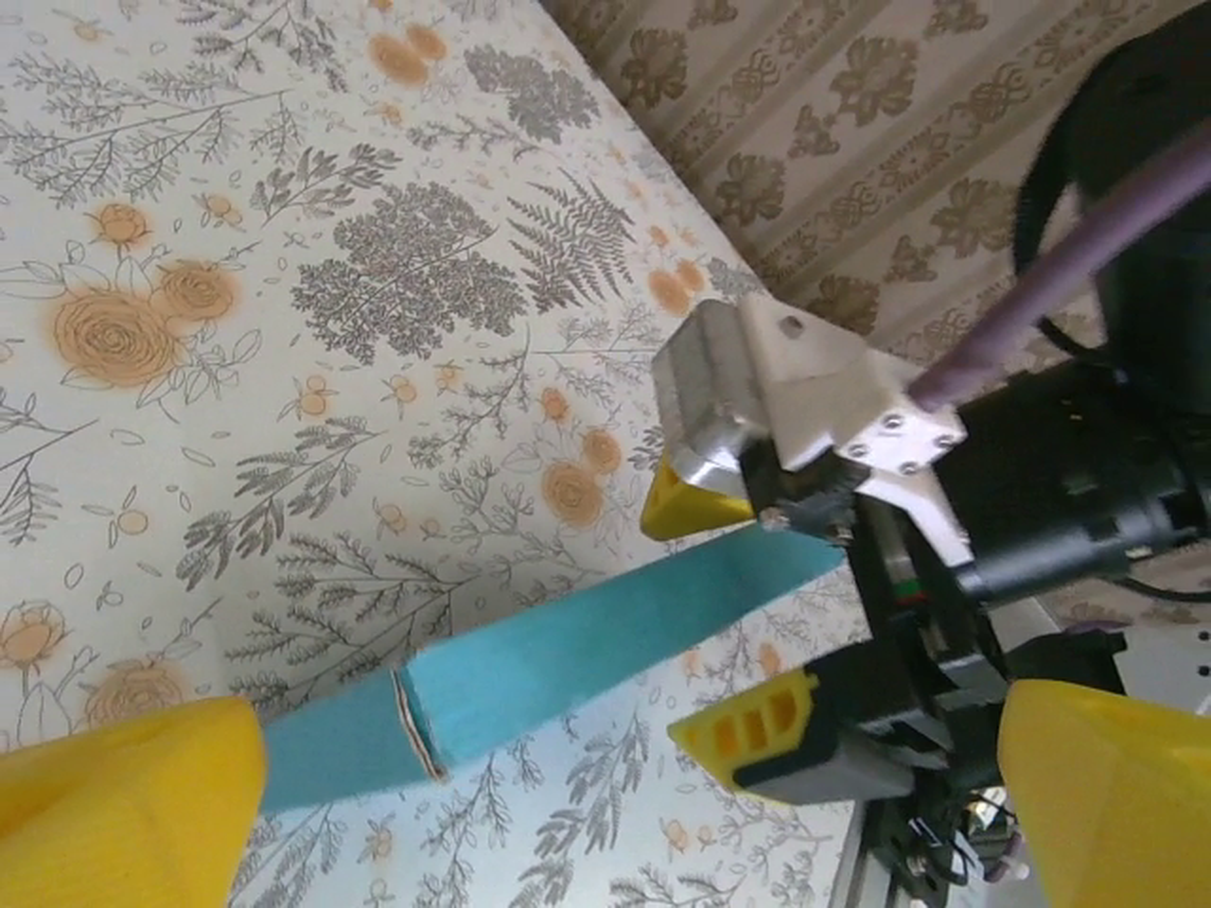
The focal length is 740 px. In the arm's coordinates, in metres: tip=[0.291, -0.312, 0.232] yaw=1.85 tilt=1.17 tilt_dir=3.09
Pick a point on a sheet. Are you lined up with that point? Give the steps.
Sheet: at (351, 263)
Where the gripper would land if it went straight down: (214, 868)
Offset right in the picture ≈ -0.013 m (as if seen from straight overhead; perspective puts the point's pixel right of the landing spot)
Offset up in the picture ≈ 0.272 m
Picture right, in the arm's axes = (cos(yaw), sin(yaw)) = (cos(1.85), sin(1.85)) = (-0.276, 0.961)
Picture up, in the arm's axes = (-sin(yaw), cos(yaw)) = (-0.961, -0.276)
Move = offset right * picture right + offset up * picture up = -0.013 * (-0.276, 0.961) + 0.272 * (-0.961, -0.276) = (-0.258, -0.088) m
Goal = tip + move = (0.291, -0.312) + (-0.258, -0.088) = (0.033, -0.400) m
Distance to move = sqrt((-0.258)^2 + (-0.088)^2) = 0.273 m
Lined up (within 0.02 m)? 0.273 >= 0.02, so no
